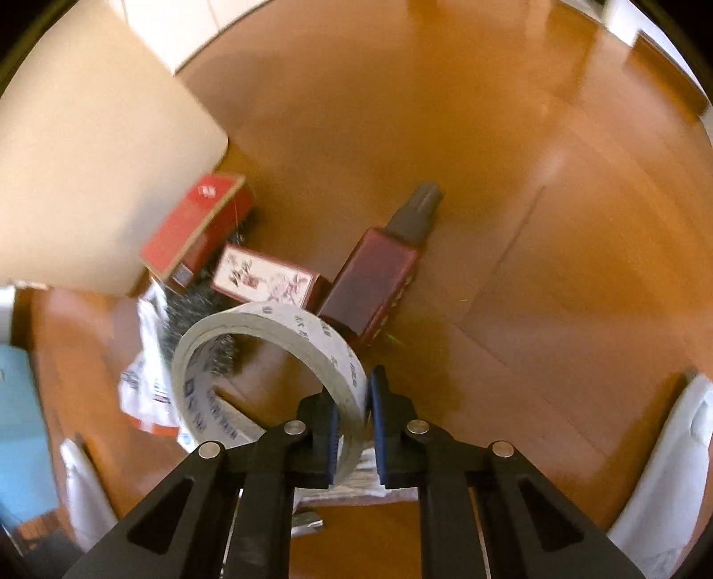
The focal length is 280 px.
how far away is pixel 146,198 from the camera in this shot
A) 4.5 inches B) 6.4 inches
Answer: B
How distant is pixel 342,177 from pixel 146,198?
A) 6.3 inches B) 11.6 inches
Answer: A
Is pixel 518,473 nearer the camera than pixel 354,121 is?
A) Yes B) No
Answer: A
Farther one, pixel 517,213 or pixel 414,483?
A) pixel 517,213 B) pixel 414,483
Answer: A
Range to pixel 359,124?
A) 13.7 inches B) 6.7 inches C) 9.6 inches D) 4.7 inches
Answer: B
